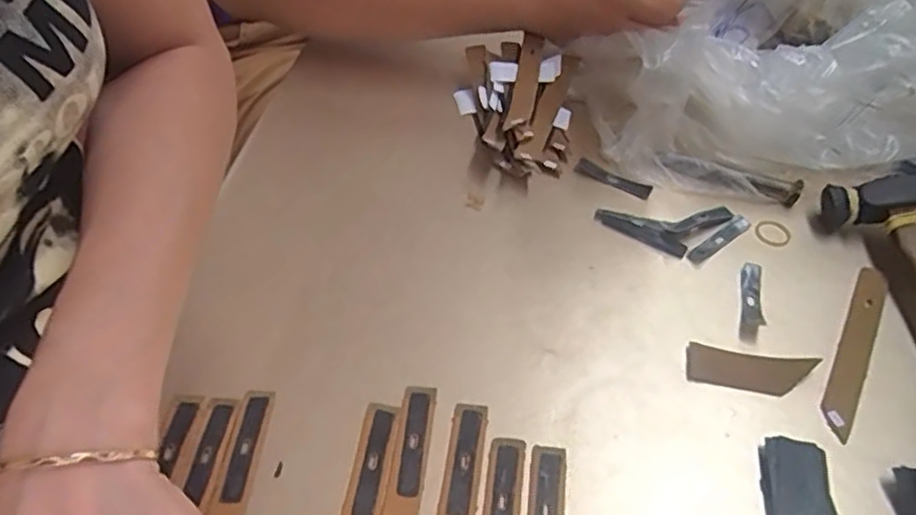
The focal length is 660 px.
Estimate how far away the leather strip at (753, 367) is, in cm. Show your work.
Edge pixels: (685, 349), (816, 366)
True size ~ 7.0 cm
Apparent size = sqrt((816 - 685)**2 + (366 - 349)**2) = 132 px
Distance = focal length * true size / apparent size = 660 * 7.0 / 132 = 35.0 cm
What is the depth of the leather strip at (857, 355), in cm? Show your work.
Edge pixels: (876, 270), (832, 431)
True size ~ 9.2 cm
Apparent size = sqrt((876 - 832)**2 + (431 - 270)**2) = 167 px
Distance = focal length * true size / apparent size = 660 * 9.2 / 167 = 36.4 cm
